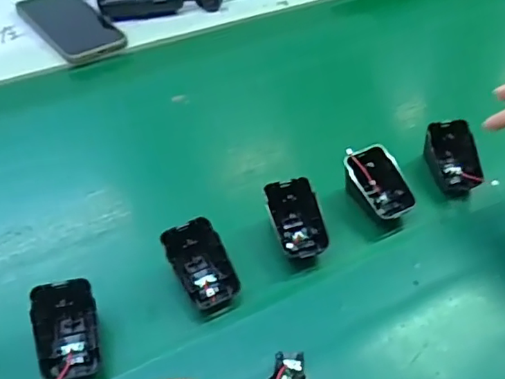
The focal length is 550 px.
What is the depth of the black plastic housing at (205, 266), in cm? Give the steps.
Opposite edges: (182, 224), (222, 309)
Actual span: about 7.6 cm
Apparent span = sqrt((222 - 182)^2 + (309 - 224)^2) = 94 px
Distance from the camera = focal length * actual span / apparent span = 550 * 7.6 / 94 = 44.5 cm
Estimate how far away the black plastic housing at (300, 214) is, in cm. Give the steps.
Opposite edges: (285, 181), (310, 259)
Actual span: about 7.0 cm
Apparent span = sqrt((310 - 285)^2 + (259 - 181)^2) = 82 px
Distance from the camera = focal length * actual span / apparent span = 550 * 7.0 / 82 = 47.0 cm
